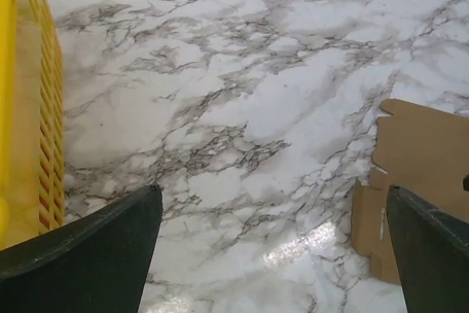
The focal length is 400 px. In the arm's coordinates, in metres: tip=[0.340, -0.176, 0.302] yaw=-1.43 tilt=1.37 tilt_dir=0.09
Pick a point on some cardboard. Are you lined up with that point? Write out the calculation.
Cardboard: at (427, 147)
Where the gripper would land if it went straight down: (226, 298)
Error right in the image: about 0.242 m
Error up in the image: about 0.185 m
Image right, in the arm's axes = (cos(yaw), sin(yaw)) = (cos(-1.43), sin(-1.43)) = (0.140, -0.990)
Image up, in the arm's axes = (-sin(yaw), cos(yaw)) = (0.990, 0.140)
Move = error right * image right + error up * image up = 0.242 * (0.140, -0.990) + 0.185 * (0.990, 0.140) = (0.217, -0.214) m
New position = tip + move = (0.340, -0.176) + (0.217, -0.214) = (0.557, -0.390) m
Length of the move = sqrt(0.217^2 + (-0.214)^2) = 0.305 m
Lined up (within 0.02 m)? 0.305 >= 0.02, so no
